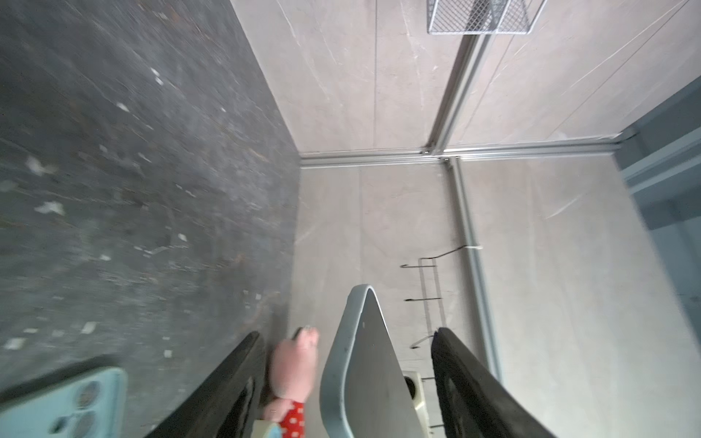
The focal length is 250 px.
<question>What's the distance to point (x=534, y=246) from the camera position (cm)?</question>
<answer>That's 65.7 centimetres.</answer>
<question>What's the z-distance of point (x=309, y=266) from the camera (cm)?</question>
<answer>68.9 centimetres from the camera.</answer>
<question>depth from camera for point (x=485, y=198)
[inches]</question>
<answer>The depth is 28.2 inches.</answer>
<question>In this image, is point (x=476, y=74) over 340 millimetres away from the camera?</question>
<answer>Yes</answer>
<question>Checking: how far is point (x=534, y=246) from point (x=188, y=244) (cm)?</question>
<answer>Around 77.7 centimetres.</answer>
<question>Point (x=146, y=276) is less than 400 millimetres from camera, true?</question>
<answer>Yes</answer>
